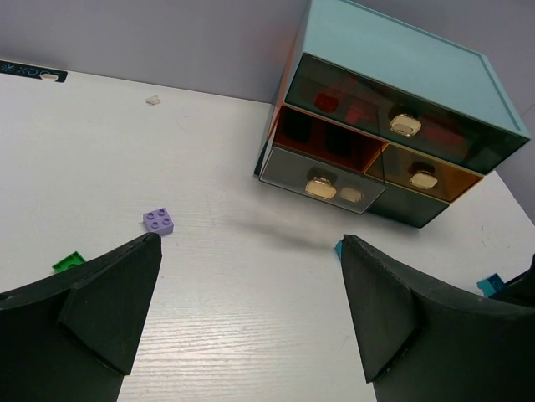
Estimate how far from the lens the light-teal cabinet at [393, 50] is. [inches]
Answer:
18.9
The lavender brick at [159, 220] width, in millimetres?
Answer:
37
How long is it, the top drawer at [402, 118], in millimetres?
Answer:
320
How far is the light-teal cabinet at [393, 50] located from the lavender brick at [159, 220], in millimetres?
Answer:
418
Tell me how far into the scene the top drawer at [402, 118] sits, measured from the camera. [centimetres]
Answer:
42.8
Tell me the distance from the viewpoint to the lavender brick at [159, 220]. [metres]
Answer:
0.450
